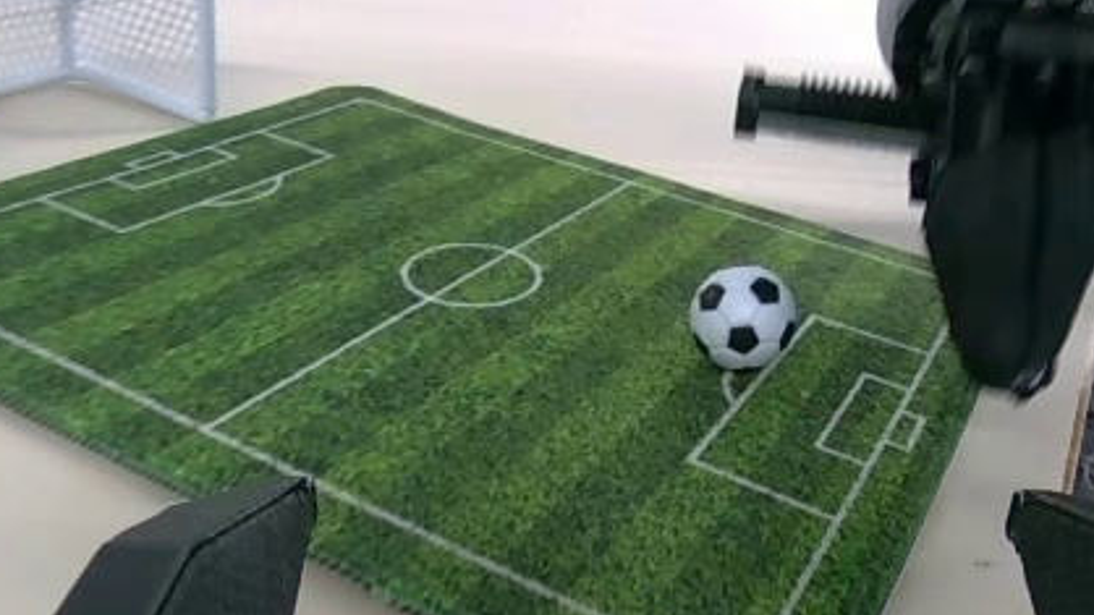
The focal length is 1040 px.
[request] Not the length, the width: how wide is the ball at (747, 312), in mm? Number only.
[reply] 23
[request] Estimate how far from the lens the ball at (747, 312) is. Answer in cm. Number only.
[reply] 22.1
